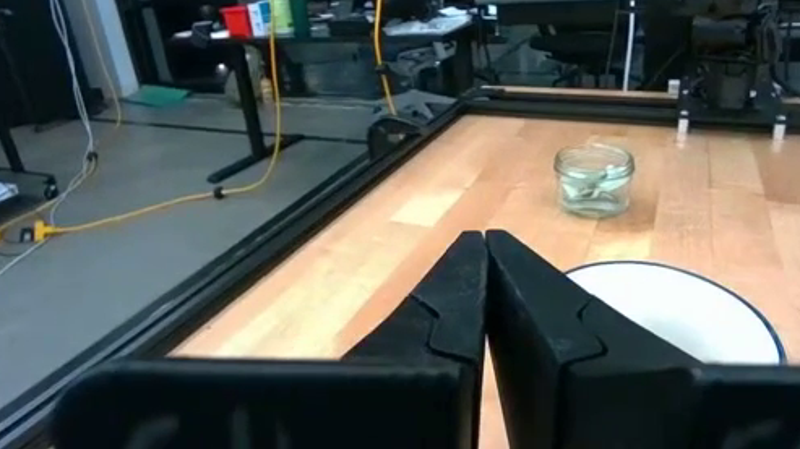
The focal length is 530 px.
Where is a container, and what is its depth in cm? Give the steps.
Pixel: (594, 166)
Edges: (559, 181), (630, 181)
Size in pixels = 630 − 559 = 71 px
Real size ≈ 6.4 cm
Distance = focal length × real size / size in pixels = 530 × 6.4 / 71 = 47.8 cm
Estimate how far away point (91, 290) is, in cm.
204.2
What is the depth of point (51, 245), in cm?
241.9
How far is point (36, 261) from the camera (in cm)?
228.3
